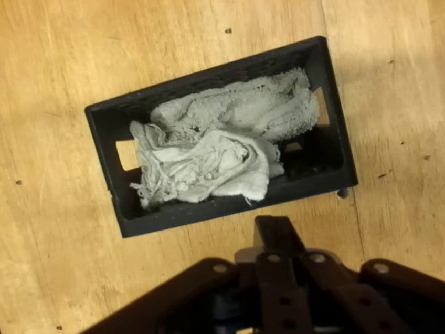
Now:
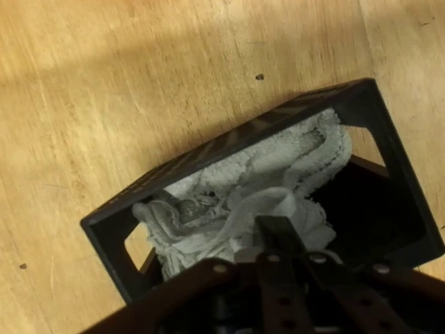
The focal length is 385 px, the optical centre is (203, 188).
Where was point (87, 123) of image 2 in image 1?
[82, 61]
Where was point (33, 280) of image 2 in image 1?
[25, 195]
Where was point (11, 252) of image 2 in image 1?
[10, 169]
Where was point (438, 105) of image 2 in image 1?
[381, 65]
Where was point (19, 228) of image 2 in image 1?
[18, 149]
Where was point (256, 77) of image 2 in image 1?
[225, 31]
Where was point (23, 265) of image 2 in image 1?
[19, 181]
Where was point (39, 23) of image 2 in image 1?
out of view
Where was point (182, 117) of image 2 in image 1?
[161, 61]
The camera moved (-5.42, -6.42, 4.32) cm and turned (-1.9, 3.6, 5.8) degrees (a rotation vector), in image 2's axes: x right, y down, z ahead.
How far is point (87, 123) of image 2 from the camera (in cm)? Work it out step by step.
Same point in image 1: (82, 61)
Lens distortion: small
Without the rotation = (82, 61) rotated by (1.9, -3.6, -5.8) degrees = (40, 58)
Disparity in y = 58 - 123 = -65 px
Pixels from centre = 58 - 188 = -130 px
Depth = (focal length × move down - pixels from centre × move ahead) / disparity = (385 × (-6.42) - (-130) × 4.32) / (-65) = (-2471.7 - (-561.6)) / (-65) = -1910.1 / (-65) = 29.4 cm
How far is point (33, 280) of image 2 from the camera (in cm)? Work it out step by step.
Same point in image 1: (25, 195)
Lens distortion: small
Without the rotation = (25, 195) rotated by (1.9, -3.6, -5.8) degrees = (-4, 202)
Disparity in y = 202 - 280 = -78 px
Pixels from centre = 202 - 188 = 14 px
Depth = (focal length × move down - pixels from centre × move ahead) / disparity = (385 × (-6.42) - 14 × 4.32) / (-78) = (-2471.7 - 60.48) / (-78) = -2532.18 / (-78) = 32.5 cm
